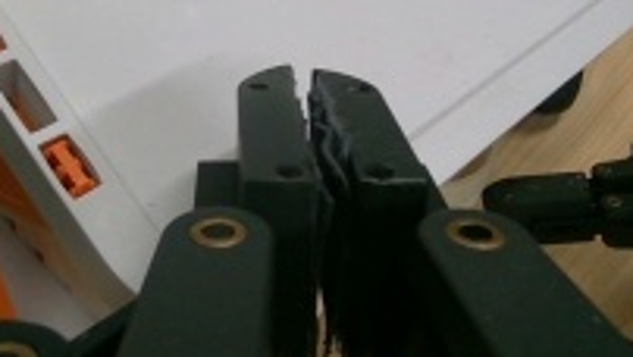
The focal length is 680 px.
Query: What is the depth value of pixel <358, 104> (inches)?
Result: About 3.7 inches.
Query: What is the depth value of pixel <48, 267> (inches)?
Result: About 9.7 inches.
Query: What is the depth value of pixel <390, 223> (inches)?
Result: About 3.2 inches.
